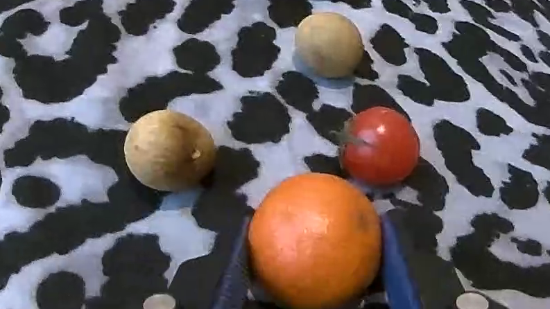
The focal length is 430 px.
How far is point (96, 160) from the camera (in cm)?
12.9
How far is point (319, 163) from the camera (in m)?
0.154
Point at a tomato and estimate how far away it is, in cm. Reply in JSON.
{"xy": [379, 152], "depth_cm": 14.1}
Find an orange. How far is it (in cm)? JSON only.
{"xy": [313, 237], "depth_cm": 10.2}
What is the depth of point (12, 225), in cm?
10.6
